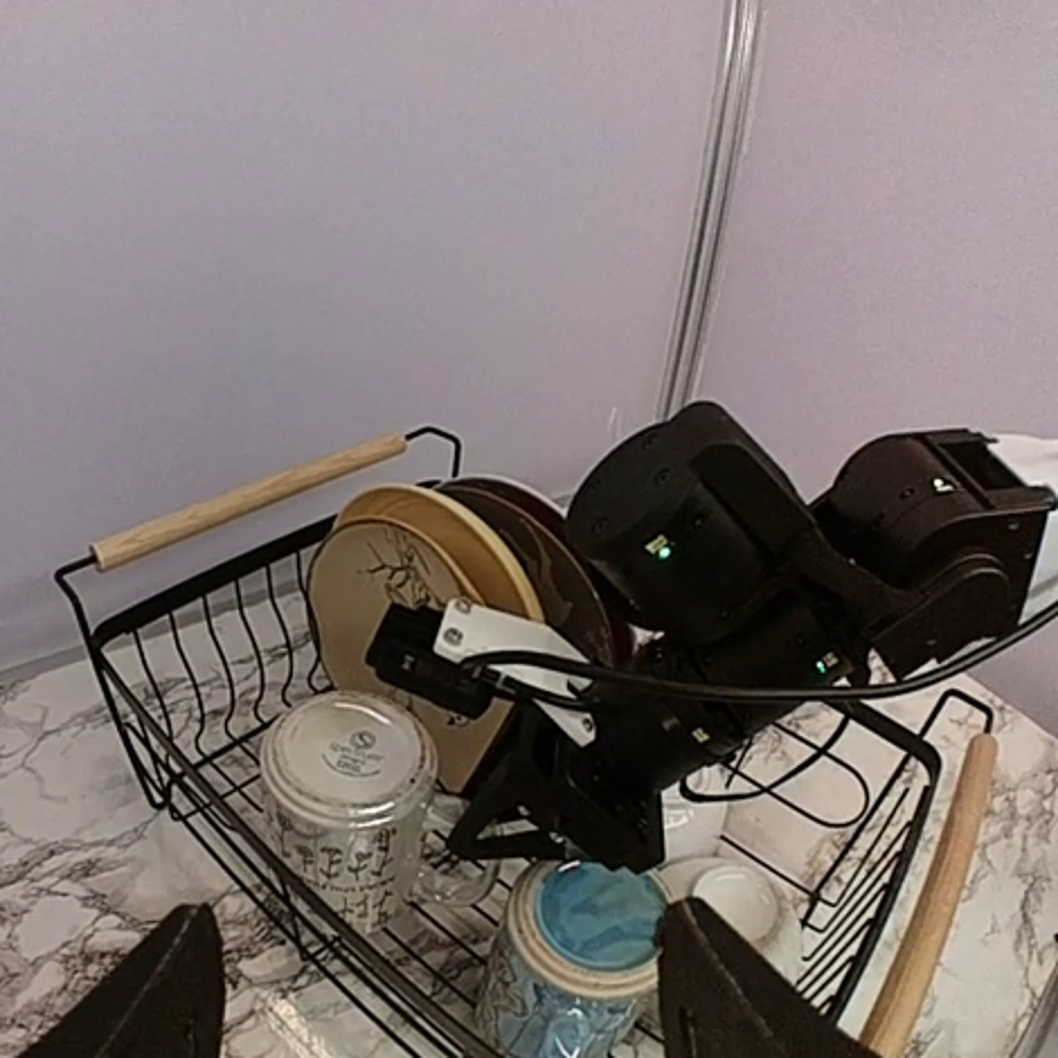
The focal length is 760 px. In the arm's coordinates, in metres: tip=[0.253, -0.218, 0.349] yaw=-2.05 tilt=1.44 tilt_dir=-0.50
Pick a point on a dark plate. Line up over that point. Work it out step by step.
Dark plate: pixel (543, 534)
Where the gripper would land: below the image
Gap right in the image ≈ 0.078 m
Gap up in the image ≈ 0.338 m
Image right, in the arm's axes = (cos(yaw), sin(yaw)) = (cos(-2.05), sin(-2.05)) = (-0.461, -0.887)
Image up, in the arm's axes = (-sin(yaw), cos(yaw)) = (0.887, -0.461)
Move = gap right × image right + gap up × image up = 0.078 × (-0.461, -0.887) + 0.338 × (0.887, -0.461) = (0.264, -0.225) m
New position = tip + move = (0.253, -0.218) + (0.264, -0.225) = (0.517, -0.443) m
Distance to move = √(0.264² + (-0.225)²) = 0.347 m
Lined up already (within 0.02 m)? 0.347 ≥ 0.02, so no
